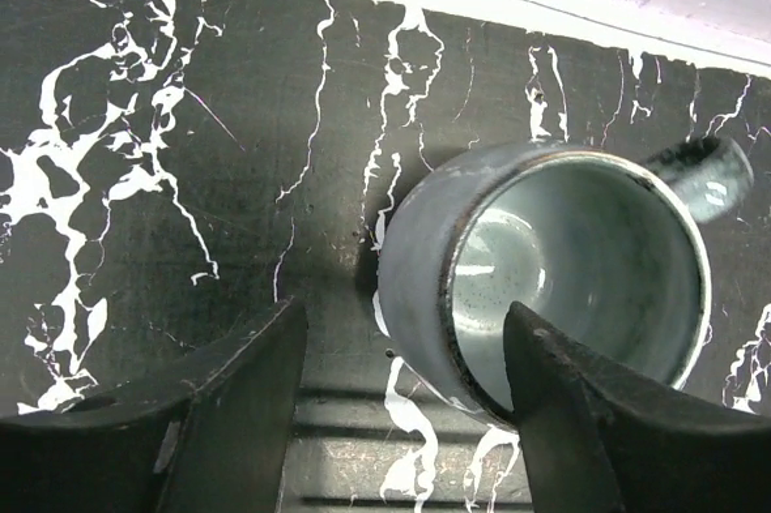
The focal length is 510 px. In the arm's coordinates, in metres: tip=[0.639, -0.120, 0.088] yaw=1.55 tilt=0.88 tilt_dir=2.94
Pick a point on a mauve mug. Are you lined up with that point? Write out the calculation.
Mauve mug: at (631, 255)
Going straight down, the gripper lands at: (402, 309)
Error right in the image ≈ 0.072 m
Error up in the image ≈ 0.016 m
Image right, in the arm's axes = (cos(yaw), sin(yaw)) = (cos(1.55), sin(1.55)) = (0.021, 1.000)
Image up, in the arm's axes = (-sin(yaw), cos(yaw)) = (-1.000, 0.021)
Move = error right * image right + error up * image up = 0.072 * (0.021, 1.000) + 0.016 * (-1.000, 0.021) = (-0.014, 0.072) m
Goal = tip + move = (0.639, -0.120) + (-0.014, 0.072) = (0.625, -0.048) m
Length of the move = sqrt((-0.014)^2 + 0.072^2) = 0.073 m
Lined up (within 0.02 m)? 0.073 >= 0.02, so no
